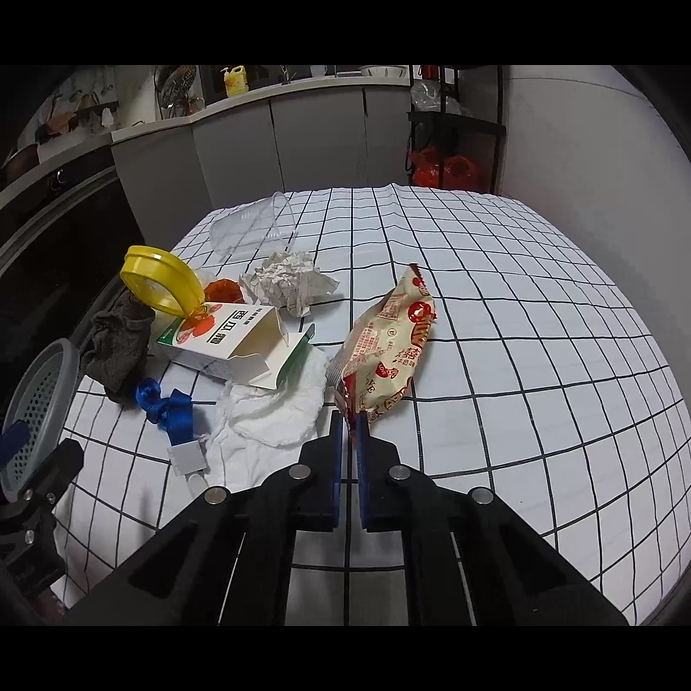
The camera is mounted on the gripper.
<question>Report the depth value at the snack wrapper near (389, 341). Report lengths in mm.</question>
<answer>149 mm.</answer>
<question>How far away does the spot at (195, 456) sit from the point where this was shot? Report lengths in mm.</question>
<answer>126 mm.</answer>
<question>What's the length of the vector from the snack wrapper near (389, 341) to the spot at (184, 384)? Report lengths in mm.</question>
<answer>153 mm.</answer>
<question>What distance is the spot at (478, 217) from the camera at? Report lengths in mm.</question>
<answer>330 mm.</answer>
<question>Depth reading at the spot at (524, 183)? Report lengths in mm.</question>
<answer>456 mm.</answer>
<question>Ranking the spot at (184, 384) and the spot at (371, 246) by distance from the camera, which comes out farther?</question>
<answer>The spot at (371, 246).</answer>
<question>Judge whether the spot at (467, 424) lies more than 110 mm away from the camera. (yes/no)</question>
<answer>Yes.</answer>
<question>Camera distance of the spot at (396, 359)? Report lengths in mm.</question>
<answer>146 mm.</answer>
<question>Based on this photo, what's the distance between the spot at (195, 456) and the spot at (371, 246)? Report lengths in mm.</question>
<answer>252 mm.</answer>
